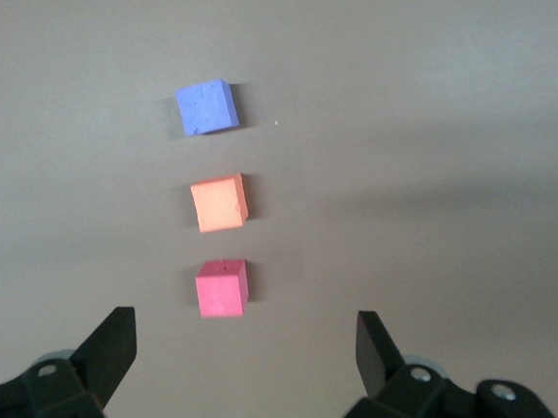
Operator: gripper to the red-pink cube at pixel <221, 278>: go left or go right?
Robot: left
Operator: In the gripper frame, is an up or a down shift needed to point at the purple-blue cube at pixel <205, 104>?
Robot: up
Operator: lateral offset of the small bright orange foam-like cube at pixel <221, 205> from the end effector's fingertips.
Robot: 5.5 cm to the left
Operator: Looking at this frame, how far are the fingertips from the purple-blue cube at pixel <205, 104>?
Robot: about 35.4 cm
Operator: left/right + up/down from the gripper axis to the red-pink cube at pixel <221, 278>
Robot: 5.7 cm to the left, then 8.7 cm down
